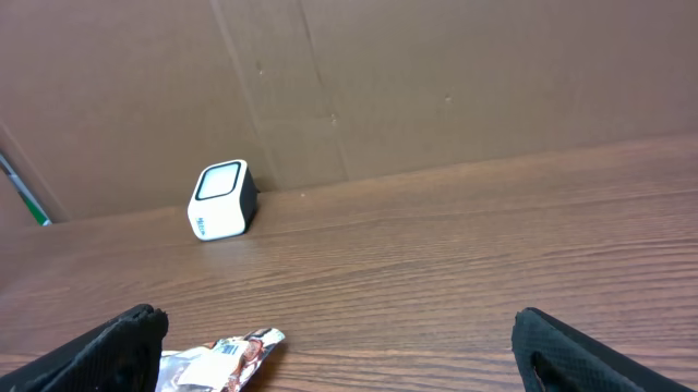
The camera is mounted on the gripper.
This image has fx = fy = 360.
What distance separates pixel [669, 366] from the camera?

23.8 centimetres

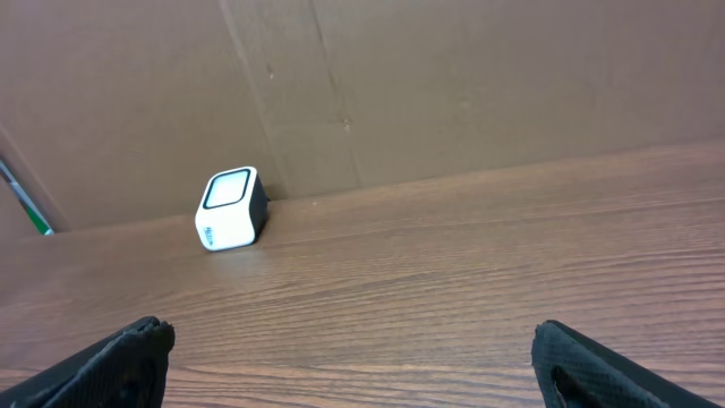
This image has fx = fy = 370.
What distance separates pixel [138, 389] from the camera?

8.3 centimetres

